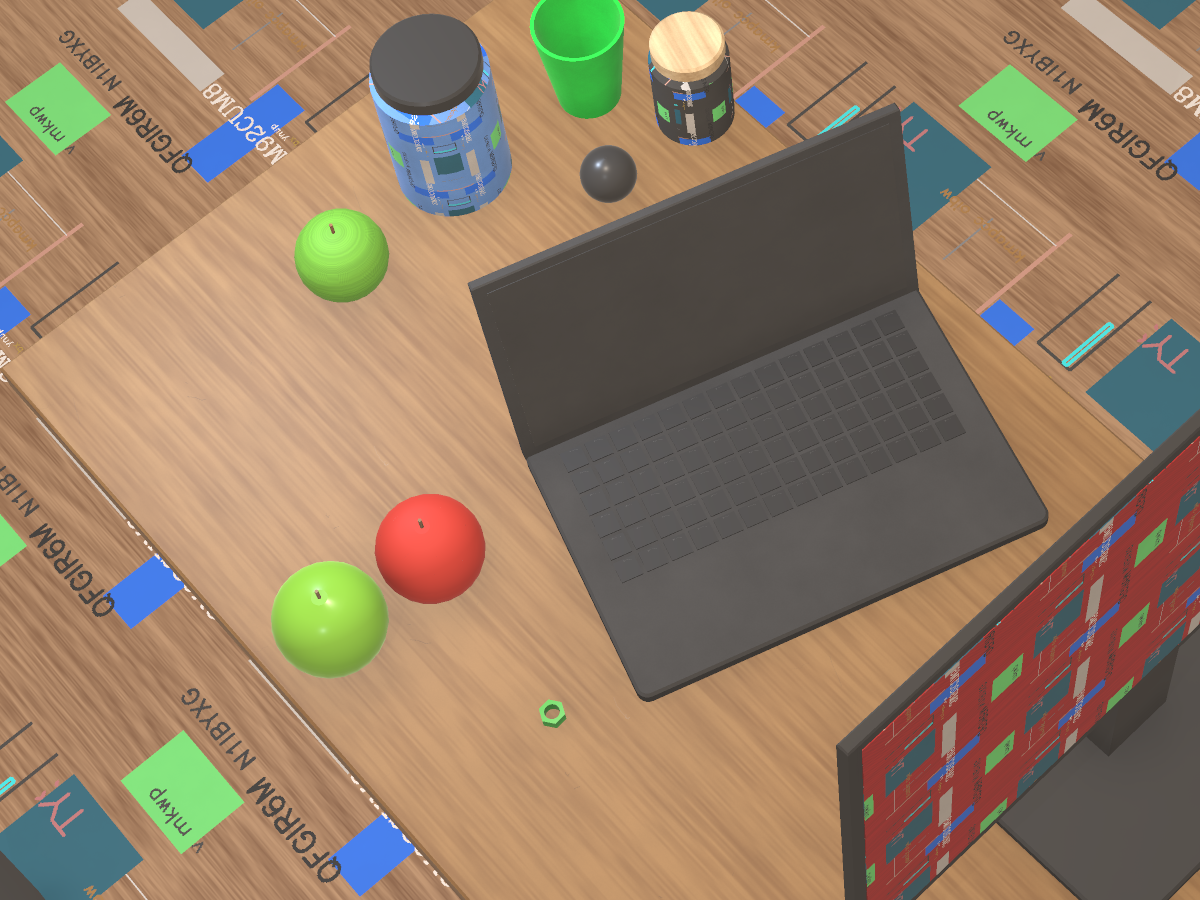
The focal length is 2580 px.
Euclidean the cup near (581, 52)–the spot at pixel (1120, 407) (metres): 0.9
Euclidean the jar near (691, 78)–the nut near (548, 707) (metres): 0.5
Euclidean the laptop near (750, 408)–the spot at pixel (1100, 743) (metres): 0.3
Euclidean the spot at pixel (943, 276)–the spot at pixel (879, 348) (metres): 1.0
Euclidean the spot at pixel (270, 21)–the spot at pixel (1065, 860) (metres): 1.7
